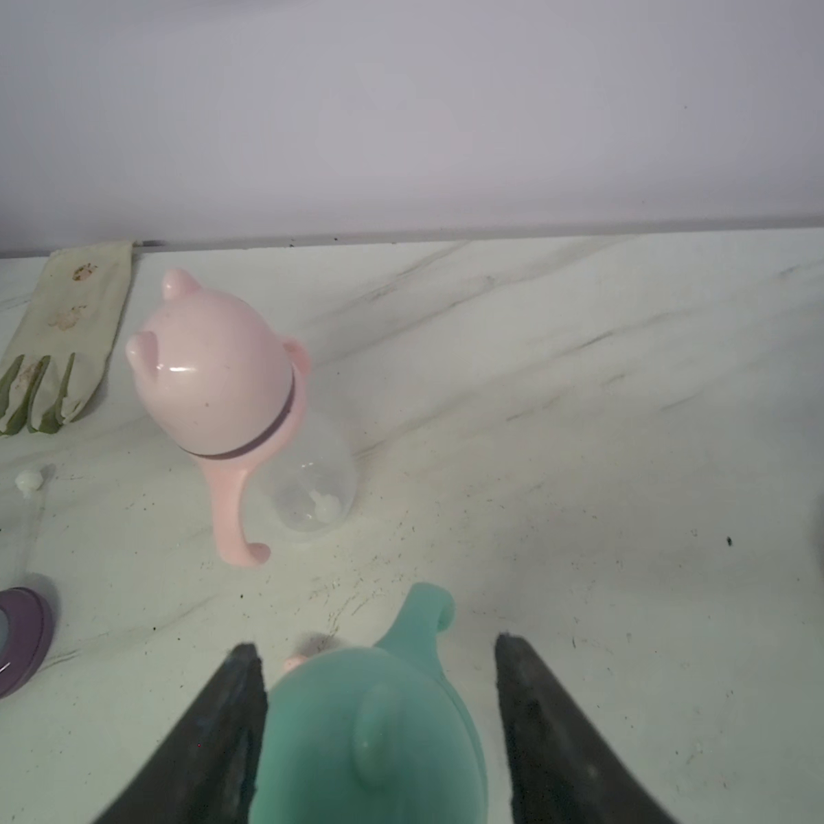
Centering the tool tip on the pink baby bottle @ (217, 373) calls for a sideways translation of 0.068 m to the left.
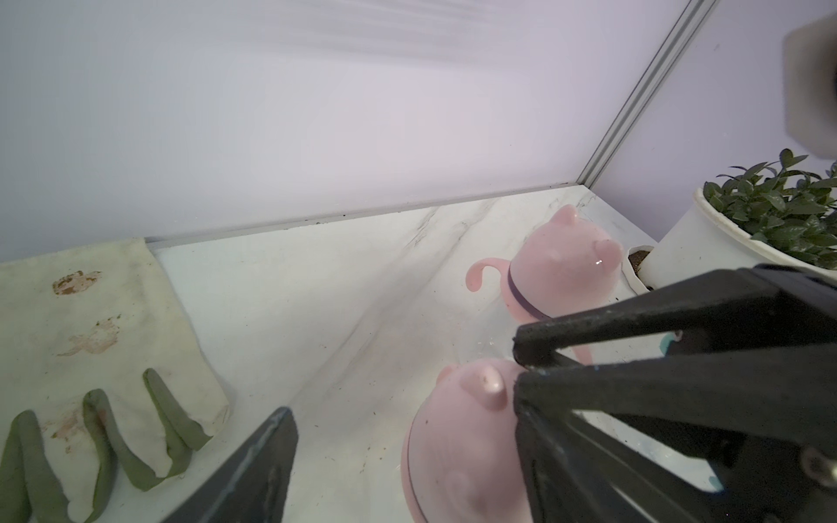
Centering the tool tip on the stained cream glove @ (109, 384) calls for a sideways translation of 0.243 m to the left.
